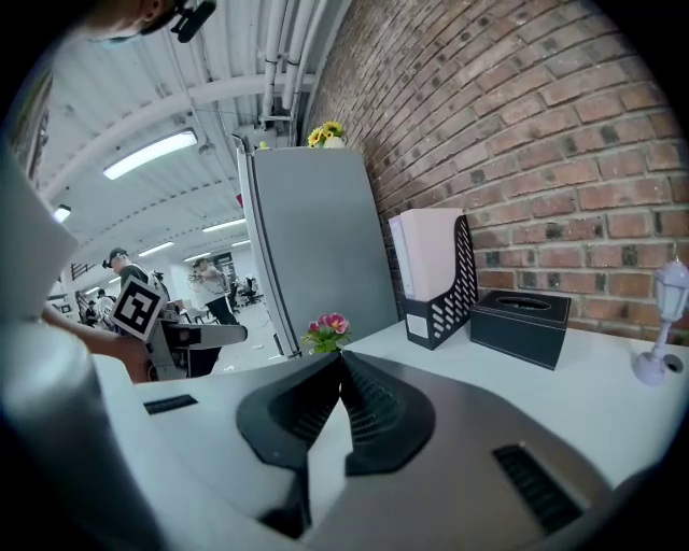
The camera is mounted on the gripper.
Looking at the spot at pixel (264, 359) and the spot at pixel (322, 328), what sits nearer the lens is the spot at pixel (322, 328).
The spot at pixel (360, 246) is at a depth of 682 mm.
Of the spot at pixel (226, 153) and the spot at pixel (449, 326), the one nearer the lens is the spot at pixel (449, 326).
The z-distance from the camera to the spot at pixel (417, 338) is 383 mm.
Along the camera's viewing axis, the spot at pixel (399, 144) is 537 mm out.
